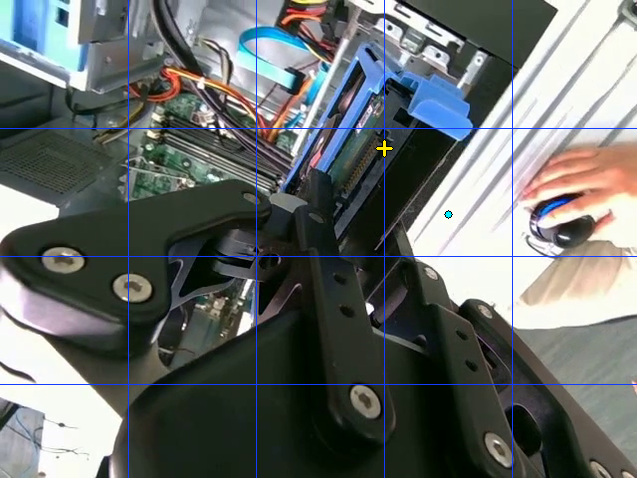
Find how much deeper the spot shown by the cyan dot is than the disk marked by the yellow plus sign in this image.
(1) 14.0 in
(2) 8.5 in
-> 1
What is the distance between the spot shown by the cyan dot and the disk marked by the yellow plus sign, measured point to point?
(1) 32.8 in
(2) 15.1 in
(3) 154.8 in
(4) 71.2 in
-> 2
